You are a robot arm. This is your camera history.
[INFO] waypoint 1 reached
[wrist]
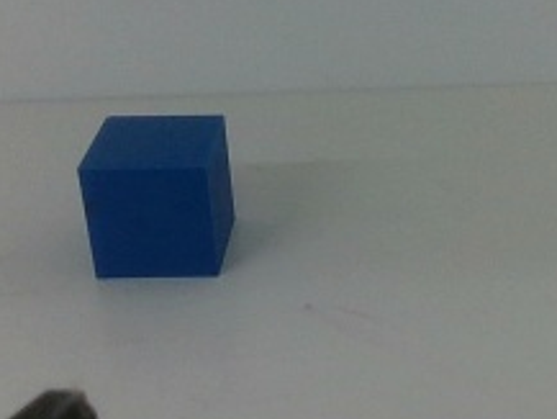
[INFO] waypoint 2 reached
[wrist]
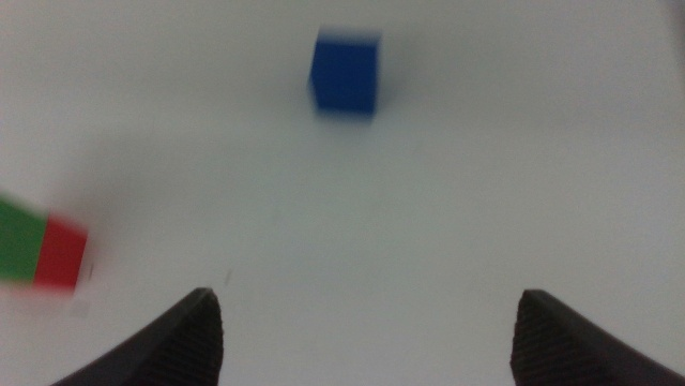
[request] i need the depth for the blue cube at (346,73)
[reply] Roughly 36.6 cm.
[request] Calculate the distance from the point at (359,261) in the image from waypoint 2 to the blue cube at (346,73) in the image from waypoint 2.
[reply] About 14.1 cm apart.
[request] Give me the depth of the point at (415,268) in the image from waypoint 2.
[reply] Approximately 35.3 cm.
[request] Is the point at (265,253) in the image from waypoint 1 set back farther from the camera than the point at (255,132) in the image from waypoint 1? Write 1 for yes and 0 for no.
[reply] 0
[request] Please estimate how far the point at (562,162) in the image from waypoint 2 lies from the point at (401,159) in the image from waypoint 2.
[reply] Close to 12.4 cm.
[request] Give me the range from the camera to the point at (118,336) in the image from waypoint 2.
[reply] Looks like 34.6 cm.
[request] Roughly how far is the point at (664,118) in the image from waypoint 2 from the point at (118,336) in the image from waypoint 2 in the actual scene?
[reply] 45.0 cm or so.
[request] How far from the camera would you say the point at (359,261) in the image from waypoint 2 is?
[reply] I'd estimate 35.8 cm.
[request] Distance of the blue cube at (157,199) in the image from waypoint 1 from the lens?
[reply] 46.5 cm, roughly.
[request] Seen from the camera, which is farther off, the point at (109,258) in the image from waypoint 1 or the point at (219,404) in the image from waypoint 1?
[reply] That would be the point at (109,258) in the image from waypoint 1.
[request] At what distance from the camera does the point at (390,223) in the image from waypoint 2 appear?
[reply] Close to 36.8 cm.
